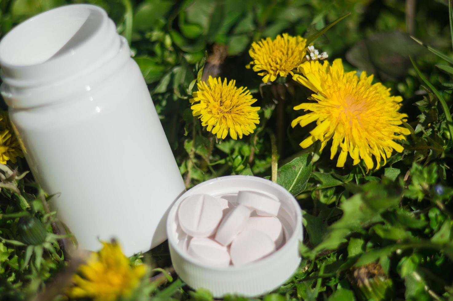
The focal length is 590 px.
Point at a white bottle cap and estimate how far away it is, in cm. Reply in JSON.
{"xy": [250, 271], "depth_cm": 16.8}
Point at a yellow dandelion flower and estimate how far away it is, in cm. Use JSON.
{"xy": [350, 113], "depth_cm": 19.4}
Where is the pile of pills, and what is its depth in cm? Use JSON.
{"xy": [230, 228], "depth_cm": 17.8}
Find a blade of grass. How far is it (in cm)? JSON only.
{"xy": [324, 29], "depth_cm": 20.7}
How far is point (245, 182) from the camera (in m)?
0.20
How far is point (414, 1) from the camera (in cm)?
28.9
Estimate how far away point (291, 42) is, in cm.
21.1
